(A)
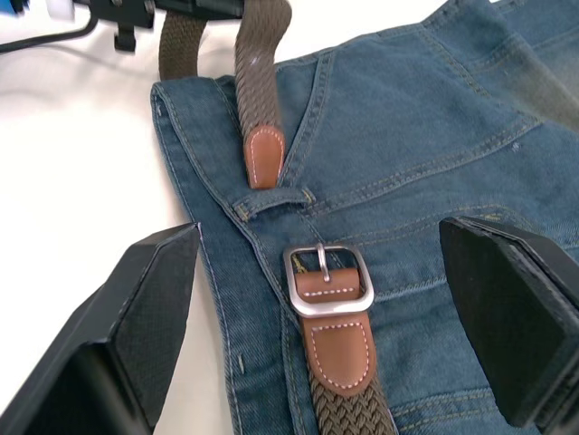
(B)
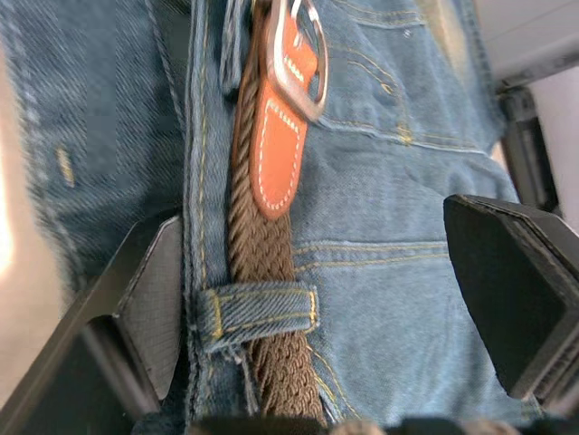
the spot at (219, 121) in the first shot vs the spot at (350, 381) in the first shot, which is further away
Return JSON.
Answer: {"estimate": "spot at (219, 121) in the first shot"}
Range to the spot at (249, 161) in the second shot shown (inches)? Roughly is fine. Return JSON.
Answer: {"estimate_in": 4}
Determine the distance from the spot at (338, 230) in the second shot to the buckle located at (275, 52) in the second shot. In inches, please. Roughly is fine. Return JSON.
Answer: {"estimate_in": 3}
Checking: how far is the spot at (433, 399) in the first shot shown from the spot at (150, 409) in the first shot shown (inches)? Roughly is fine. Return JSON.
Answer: {"estimate_in": 5}
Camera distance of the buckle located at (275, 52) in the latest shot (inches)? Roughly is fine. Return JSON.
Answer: {"estimate_in": 4}
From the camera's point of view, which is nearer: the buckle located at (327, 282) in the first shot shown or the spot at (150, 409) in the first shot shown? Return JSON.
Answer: {"estimate": "spot at (150, 409) in the first shot shown"}
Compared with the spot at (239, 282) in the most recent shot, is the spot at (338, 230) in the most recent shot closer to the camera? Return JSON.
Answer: {"estimate": false}
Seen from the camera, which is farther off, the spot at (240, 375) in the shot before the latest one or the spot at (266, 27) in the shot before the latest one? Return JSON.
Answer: {"estimate": "spot at (266, 27) in the shot before the latest one"}
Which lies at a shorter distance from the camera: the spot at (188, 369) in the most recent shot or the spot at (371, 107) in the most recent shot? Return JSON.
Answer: {"estimate": "spot at (188, 369) in the most recent shot"}
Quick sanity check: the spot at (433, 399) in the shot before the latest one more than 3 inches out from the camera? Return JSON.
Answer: {"estimate": true}
